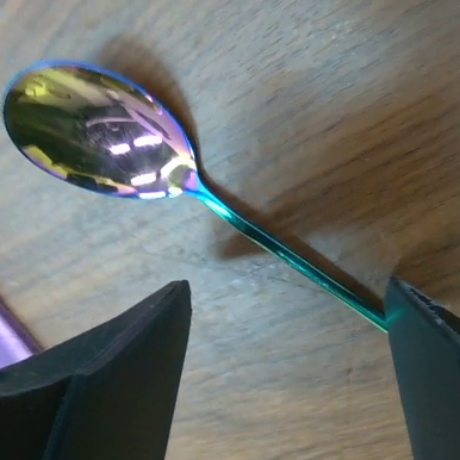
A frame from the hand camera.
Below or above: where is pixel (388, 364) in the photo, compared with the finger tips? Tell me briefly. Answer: In the photo, pixel (388, 364) is below the finger tips.
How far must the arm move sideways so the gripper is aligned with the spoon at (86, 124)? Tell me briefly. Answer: 2.2 in left, more or less.
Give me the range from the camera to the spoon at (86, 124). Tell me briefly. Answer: Estimated at 5.2 in.
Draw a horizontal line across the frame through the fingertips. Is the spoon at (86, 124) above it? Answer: Yes.
